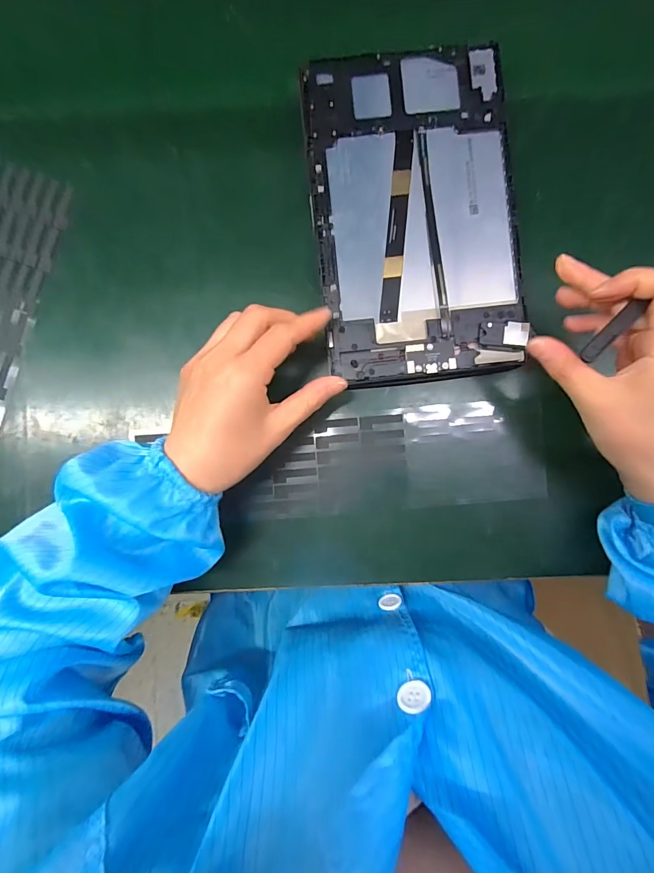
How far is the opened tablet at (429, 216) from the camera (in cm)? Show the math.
Edges: (391, 53), (426, 381)
Actual span: about 24.8 cm
Apparent span = sqrt((426 - 391)^2 + (381 - 53)^2) = 330 px
Focal length: about 390 px
Depth = focal length * actual span / apparent span = 390 * 24.8 / 330 = 29.3 cm
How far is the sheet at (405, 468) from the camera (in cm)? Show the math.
Edges: (225, 496), (545, 472)
Actual span: about 26.2 cm
Apparent span = sqrt((545 - 225)^2 + (496 - 472)^2) = 321 px
Depth = focal length * actual span / apparent span = 390 * 26.2 / 321 = 31.8 cm
